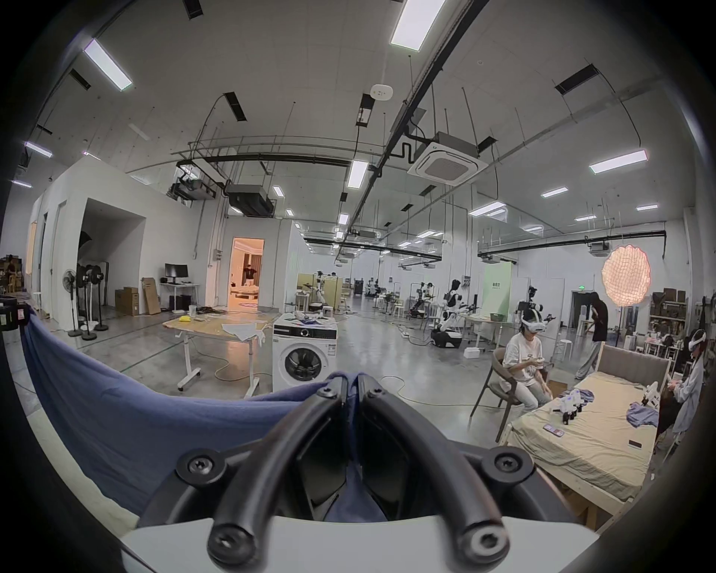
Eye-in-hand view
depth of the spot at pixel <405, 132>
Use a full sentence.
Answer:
Relative to the camera, the spot at pixel <405, 132> sits at a depth of 2.53 metres.
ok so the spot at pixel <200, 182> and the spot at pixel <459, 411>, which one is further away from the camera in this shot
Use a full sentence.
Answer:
Between the spot at pixel <200, 182> and the spot at pixel <459, 411>, the one lying at greater depth is the spot at pixel <200, 182>.
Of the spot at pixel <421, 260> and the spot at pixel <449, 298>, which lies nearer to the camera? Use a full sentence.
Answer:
Of the two, the spot at pixel <421, 260> and the spot at pixel <449, 298>, the one nearest the camera is the spot at pixel <449, 298>.
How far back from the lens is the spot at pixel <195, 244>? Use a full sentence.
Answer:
The range from the camera to the spot at pixel <195, 244> is 5.09 metres.
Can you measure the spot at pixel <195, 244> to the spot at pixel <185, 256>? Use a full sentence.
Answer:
The distance from the spot at pixel <195, 244> to the spot at pixel <185, 256> is 0.46 metres.
